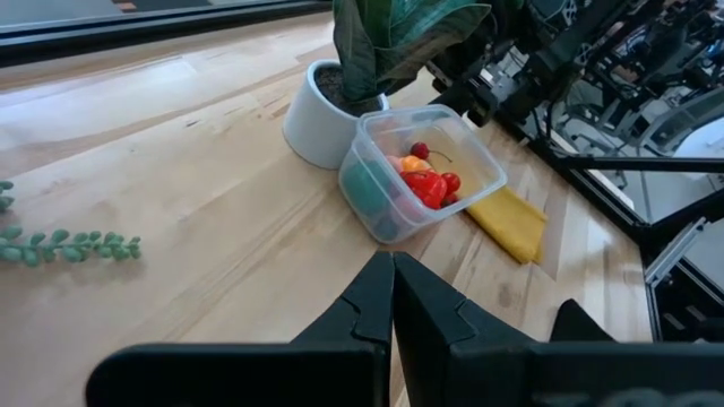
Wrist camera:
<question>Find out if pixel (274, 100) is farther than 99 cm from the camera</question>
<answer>no</answer>
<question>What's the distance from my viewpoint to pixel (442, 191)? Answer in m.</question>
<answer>0.390 m</answer>
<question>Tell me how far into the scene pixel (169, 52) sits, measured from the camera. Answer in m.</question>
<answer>0.387 m</answer>
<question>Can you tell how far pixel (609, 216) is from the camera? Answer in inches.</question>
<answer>28.6 in</answer>
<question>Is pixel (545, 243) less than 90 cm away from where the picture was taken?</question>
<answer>yes</answer>
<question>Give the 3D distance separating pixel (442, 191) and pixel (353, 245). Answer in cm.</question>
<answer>11.2 cm</answer>
